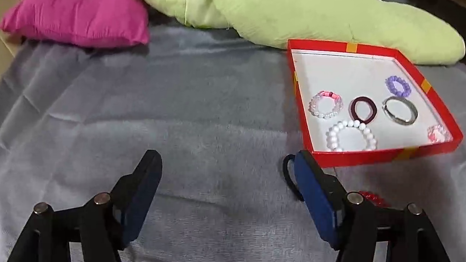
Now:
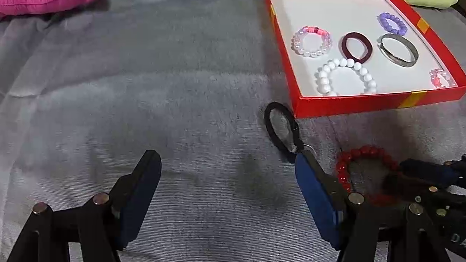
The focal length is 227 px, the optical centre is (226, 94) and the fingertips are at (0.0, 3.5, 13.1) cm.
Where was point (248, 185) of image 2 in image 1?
[265, 217]
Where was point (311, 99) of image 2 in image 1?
[320, 153]
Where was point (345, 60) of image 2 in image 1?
[352, 121]
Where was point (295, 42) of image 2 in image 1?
[312, 105]
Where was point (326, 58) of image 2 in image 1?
[337, 119]
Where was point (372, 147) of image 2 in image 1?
[370, 194]
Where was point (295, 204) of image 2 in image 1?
[303, 231]
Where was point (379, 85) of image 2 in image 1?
[379, 142]
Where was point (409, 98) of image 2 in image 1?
[402, 153]
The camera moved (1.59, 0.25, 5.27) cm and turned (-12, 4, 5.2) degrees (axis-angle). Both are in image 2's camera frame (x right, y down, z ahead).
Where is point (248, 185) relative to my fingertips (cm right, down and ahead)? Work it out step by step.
Same point in image 1: (265, 217)
Lens distortion: too large to triangulate
Estimated depth: about 15.9 cm
Right of the camera: about 1.6 cm
Down from the camera: about 6.8 cm
From the fingertips = (right, down, depth) - fingertips = (1.6, 6.8, 15.9) - (0.0, 3.5, 13.1) = (1.6, 3.3, 2.8) cm
Is that point where the fingertips would close? no
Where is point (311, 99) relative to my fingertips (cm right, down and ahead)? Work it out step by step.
Same point in image 1: (320, 153)
Lens distortion: too large to triangulate
Estimated depth: about 17.5 cm
Right of the camera: about 6.9 cm
Down from the camera: about 0.4 cm
From the fingertips = (right, down, depth) - fingertips = (6.9, 0.4, 17.5) - (0.0, 3.5, 13.1) = (6.9, -3.1, 4.4) cm
Is that point where the fingertips would close? no
